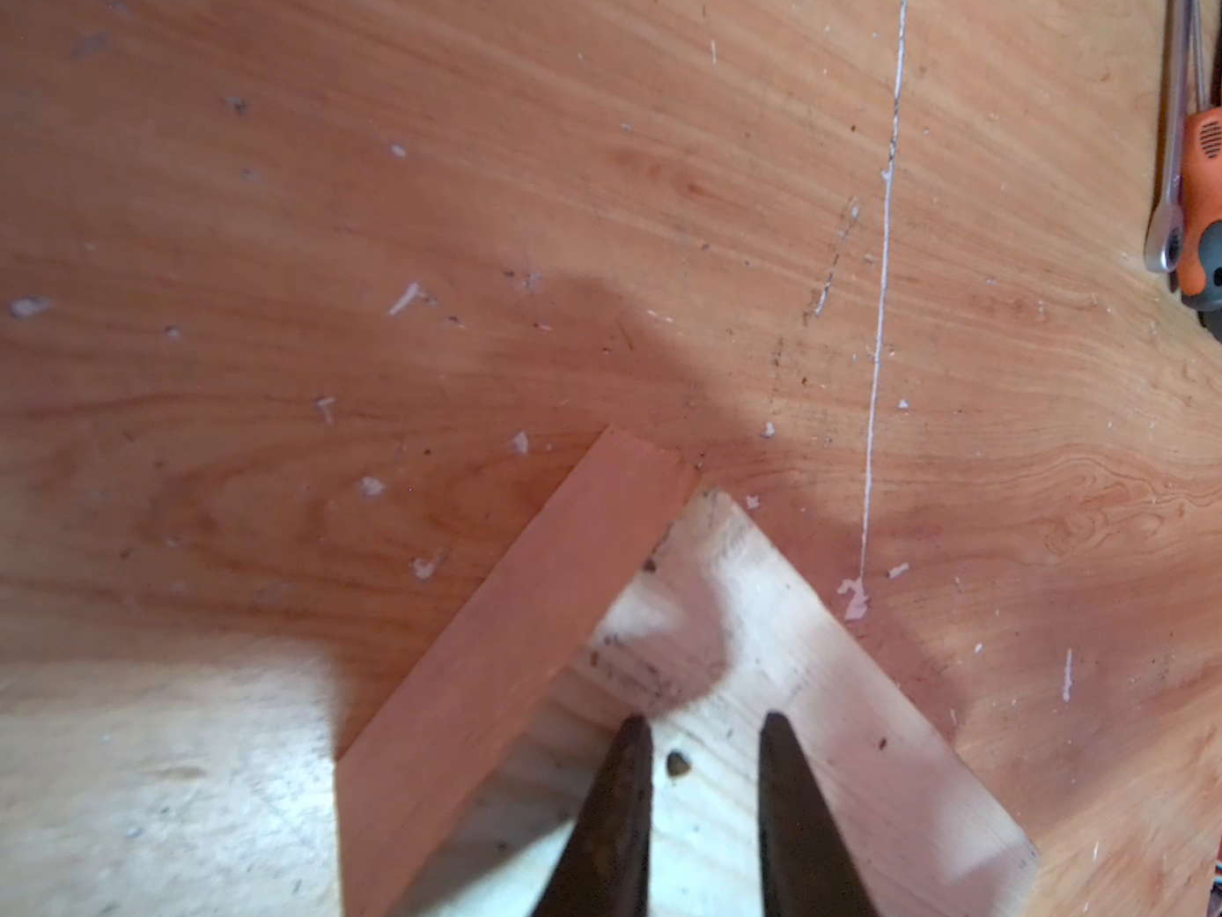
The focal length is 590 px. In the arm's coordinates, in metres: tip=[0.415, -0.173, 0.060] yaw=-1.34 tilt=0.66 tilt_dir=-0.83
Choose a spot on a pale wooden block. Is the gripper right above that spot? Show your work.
Pale wooden block: at (806, 622)
Going straight down, the gripper lands at: (684, 728)
Error right in the picture ≈ 0.027 m
Error up in the picture ≈ 0.011 m
Picture right, in the arm's axes = (cos(yaw), sin(yaw)) = (cos(-1.34), sin(-1.34)) = (0.229, -0.973)
Picture up, in the arm's axes = (-sin(yaw), cos(yaw)) = (0.973, 0.229)
Move = error right * picture right + error up * picture up = 0.027 * (0.229, -0.973) + 0.011 * (0.973, 0.229) = (0.017, -0.024) m
New position = tip + move = (0.415, -0.173) + (0.017, -0.024) = (0.432, -0.197) m
Length of the move = sqrt(0.017^2 + (-0.024)^2) = 0.029 m
Lined up (within 0.02 m)? 0.029 >= 0.02, so no
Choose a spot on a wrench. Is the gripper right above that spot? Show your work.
Wrench: at (1177, 84)
Going straight down, the gripper lands at: (684, 728)
Error right in the picture ≈ 0.278 m
Error up in the picture ≈ 0.153 m
Picture right, in the arm's axes = (cos(yaw), sin(yaw)) = (cos(-1.34), sin(-1.34)) = (0.229, -0.973)
Picture up, in the arm's axes = (-sin(yaw), cos(yaw)) = (0.973, 0.229)
Move = error right * picture right + error up * picture up = 0.278 * (0.229, -0.973) + 0.153 * (0.973, 0.229) = (0.213, -0.235) m
New position = tip + move = (0.415, -0.173) + (0.213, -0.235) = (0.628, -0.408) m
Length of the move = sqrt(0.213^2 + (-0.235)^2) = 0.317 m
Lined up (within 0.02 m)? 0.317 >= 0.02, so no
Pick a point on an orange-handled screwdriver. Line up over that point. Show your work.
Orange-handled screwdriver: at (1209, 203)
Going straight down, the gripper lands at: (684, 728)
Error right in the picture ≈ 0.296 m
Error up in the picture ≈ 0.107 m
Picture right, in the arm's axes = (cos(yaw), sin(yaw)) = (cos(-1.34), sin(-1.34)) = (0.229, -0.973)
Picture up, in the arm's axes = (-sin(yaw), cos(yaw)) = (0.973, 0.229)
Move = error right * picture right + error up * picture up = 0.296 * (0.229, -0.973) + 0.107 * (0.973, 0.229) = (0.172, -0.264) m
New position = tip + move = (0.415, -0.173) + (0.172, -0.264) = (0.587, -0.437) m
Length of the move = sqrt(0.172^2 + (-0.264)^2) = 0.315 m
Lined up before the move (within 0.02 m)? 0.315 >= 0.02, so no
